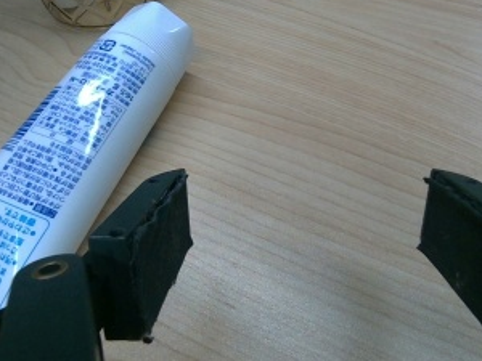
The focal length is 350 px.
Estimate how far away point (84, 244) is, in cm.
13.5
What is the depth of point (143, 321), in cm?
6.8
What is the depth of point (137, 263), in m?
0.065
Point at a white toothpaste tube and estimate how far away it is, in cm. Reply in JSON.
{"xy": [16, 220], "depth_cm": 11.7}
